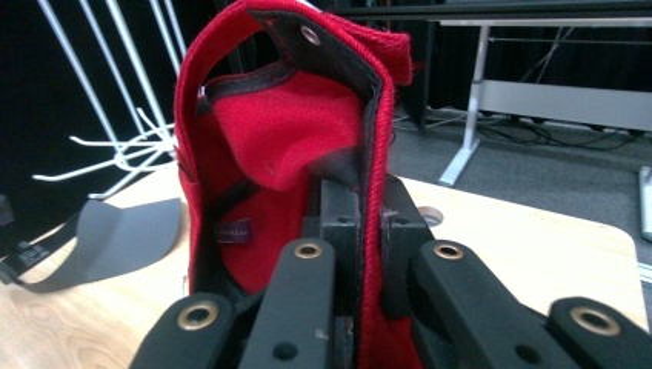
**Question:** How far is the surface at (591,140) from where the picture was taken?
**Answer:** 1.77 metres

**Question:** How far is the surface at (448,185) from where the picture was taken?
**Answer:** 1.54 metres

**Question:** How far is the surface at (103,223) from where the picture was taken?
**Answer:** 0.49 metres

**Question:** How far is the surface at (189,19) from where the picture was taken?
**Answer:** 1.38 metres

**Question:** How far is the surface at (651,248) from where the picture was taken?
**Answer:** 1.15 metres

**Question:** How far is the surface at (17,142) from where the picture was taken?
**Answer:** 1.05 metres

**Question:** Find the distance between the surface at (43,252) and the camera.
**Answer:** 0.51 metres

